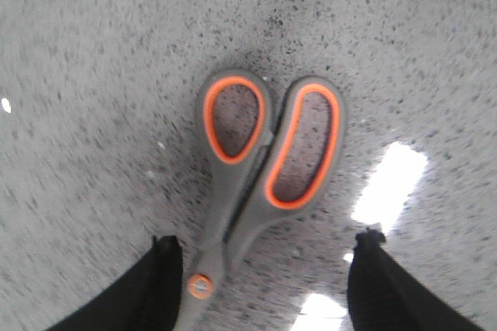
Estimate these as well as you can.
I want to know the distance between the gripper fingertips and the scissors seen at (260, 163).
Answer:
9.9 centimeters
